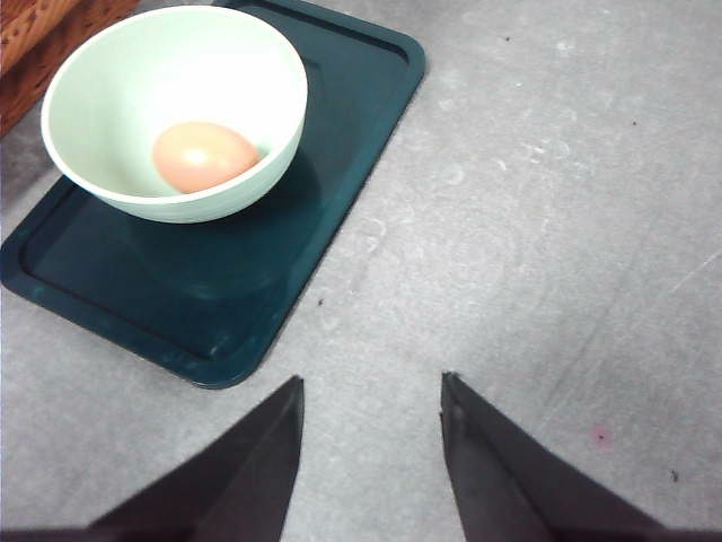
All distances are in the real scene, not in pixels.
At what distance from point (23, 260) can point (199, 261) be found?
9.6 cm

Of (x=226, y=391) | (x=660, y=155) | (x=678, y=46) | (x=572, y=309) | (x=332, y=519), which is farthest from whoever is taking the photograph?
(x=678, y=46)

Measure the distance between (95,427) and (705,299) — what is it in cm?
32.9

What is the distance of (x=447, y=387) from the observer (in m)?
0.119

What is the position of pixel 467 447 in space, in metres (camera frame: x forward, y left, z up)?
(0.098, -0.018, -0.034)

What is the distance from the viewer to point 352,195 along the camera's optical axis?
0.998ft

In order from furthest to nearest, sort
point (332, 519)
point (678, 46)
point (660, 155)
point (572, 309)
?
1. point (678, 46)
2. point (660, 155)
3. point (572, 309)
4. point (332, 519)

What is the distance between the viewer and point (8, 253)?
28.4 cm

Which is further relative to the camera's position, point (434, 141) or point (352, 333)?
point (434, 141)

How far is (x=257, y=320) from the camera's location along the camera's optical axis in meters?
0.271

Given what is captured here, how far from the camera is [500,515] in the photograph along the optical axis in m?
0.083

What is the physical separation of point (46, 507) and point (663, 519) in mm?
287

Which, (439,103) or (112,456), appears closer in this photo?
(112,456)

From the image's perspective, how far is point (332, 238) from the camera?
298 millimetres

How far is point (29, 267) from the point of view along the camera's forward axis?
0.283m

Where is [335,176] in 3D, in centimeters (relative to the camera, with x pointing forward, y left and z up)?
(31.3, 2.2, 5.7)

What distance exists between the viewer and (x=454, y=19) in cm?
37.6

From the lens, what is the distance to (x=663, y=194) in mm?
315

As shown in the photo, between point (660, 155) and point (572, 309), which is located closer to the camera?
point (572, 309)

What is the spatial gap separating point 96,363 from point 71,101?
131 mm

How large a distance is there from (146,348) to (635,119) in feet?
1.087

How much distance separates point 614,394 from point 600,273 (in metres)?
0.068

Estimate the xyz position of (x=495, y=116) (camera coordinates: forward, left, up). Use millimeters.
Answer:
(339, -83, 101)
